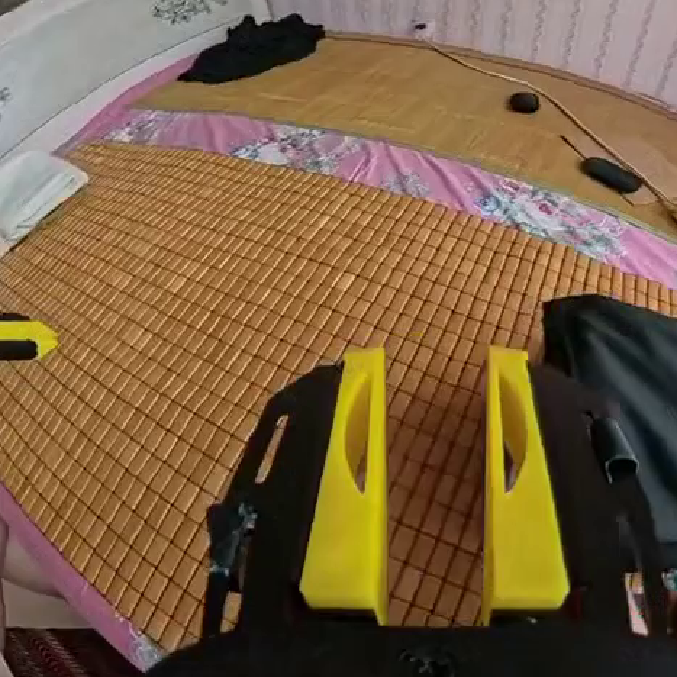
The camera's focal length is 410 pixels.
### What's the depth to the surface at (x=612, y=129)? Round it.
0.83 metres

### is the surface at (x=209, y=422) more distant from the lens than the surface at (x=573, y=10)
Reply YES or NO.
NO

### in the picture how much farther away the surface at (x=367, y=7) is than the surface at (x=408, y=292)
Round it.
0.72 metres

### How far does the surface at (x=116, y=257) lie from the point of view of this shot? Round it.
0.73 metres

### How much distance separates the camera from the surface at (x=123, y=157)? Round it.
0.98 metres

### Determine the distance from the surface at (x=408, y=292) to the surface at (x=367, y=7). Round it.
1.42 metres

